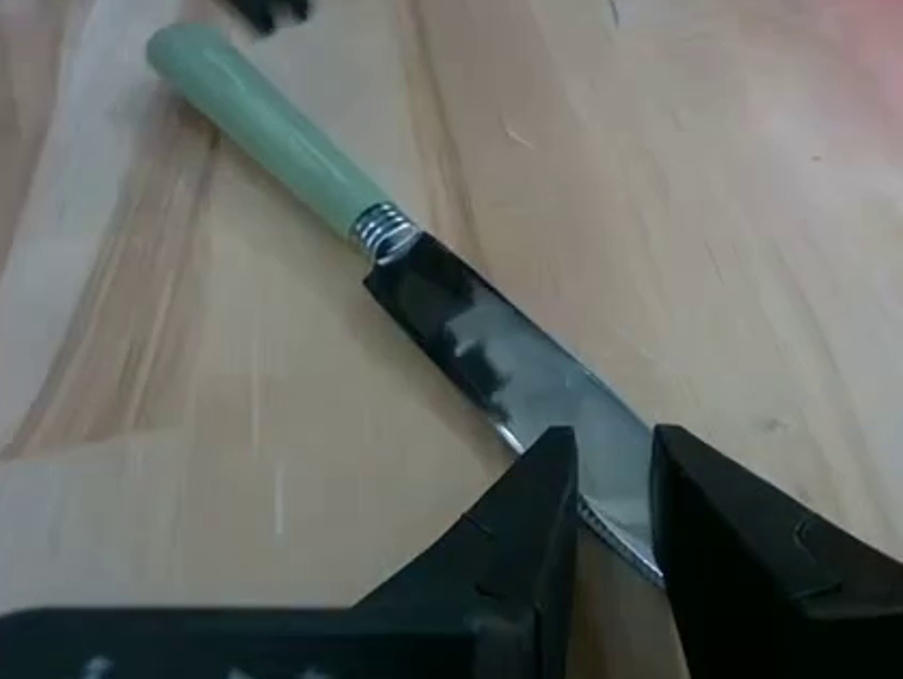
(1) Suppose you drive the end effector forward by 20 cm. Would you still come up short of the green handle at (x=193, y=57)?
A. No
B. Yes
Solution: A.
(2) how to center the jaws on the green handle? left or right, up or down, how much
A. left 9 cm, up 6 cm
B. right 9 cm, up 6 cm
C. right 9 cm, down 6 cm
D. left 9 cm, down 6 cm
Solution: A.
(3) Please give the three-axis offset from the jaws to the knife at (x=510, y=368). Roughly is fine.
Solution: left 2 cm, up 1 cm, forward 1 cm
